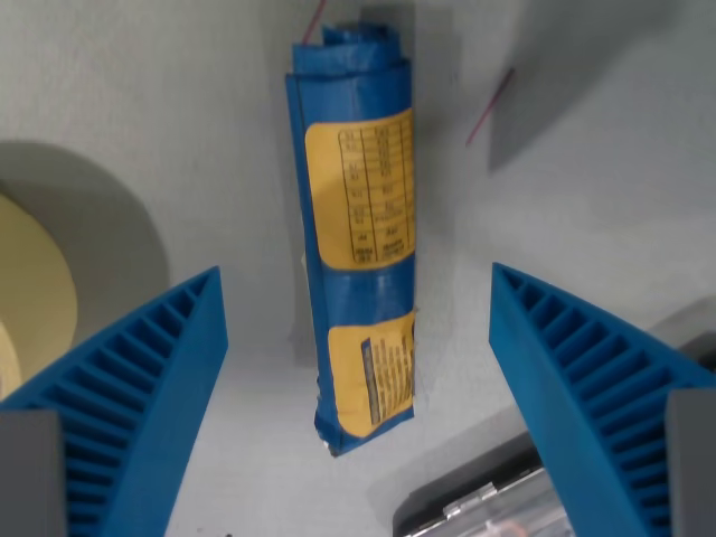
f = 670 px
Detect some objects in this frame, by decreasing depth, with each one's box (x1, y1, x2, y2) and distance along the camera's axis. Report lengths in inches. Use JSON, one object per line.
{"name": "clear plastic case", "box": [407, 469, 575, 537], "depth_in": 11.3}
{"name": "yellow tape roll", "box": [0, 196, 77, 399], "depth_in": 8.9}
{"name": "blue rolled wrapper", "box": [286, 23, 415, 455], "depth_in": 7.7}

